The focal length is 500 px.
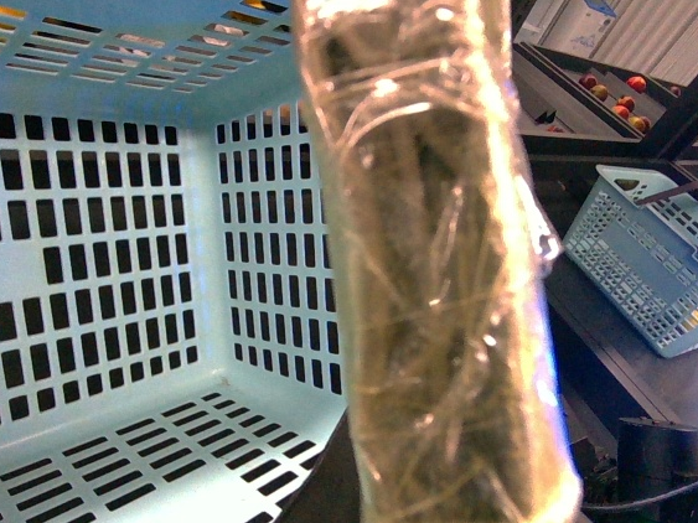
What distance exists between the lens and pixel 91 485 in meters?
0.275

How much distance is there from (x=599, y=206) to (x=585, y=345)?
0.327 meters

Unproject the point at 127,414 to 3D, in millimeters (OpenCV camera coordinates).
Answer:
(-152, 105, 337)

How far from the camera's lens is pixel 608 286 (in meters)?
0.996

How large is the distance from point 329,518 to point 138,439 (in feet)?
0.881

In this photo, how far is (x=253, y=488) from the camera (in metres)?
0.275

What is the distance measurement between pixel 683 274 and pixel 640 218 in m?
0.132

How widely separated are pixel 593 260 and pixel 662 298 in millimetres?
145

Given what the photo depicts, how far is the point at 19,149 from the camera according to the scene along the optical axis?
290 millimetres

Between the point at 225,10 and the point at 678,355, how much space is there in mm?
1065

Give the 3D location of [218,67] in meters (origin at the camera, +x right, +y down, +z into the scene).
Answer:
(-0.074, -0.110, 0.283)

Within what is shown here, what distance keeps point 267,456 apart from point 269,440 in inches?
0.63

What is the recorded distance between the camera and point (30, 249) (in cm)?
29.7

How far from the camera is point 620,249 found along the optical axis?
0.982 metres

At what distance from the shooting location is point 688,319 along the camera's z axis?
928 millimetres

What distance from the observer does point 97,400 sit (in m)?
0.332

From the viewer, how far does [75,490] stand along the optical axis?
0.891 feet

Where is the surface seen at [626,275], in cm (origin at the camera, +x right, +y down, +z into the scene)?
(55.9, 2.9, 97.8)
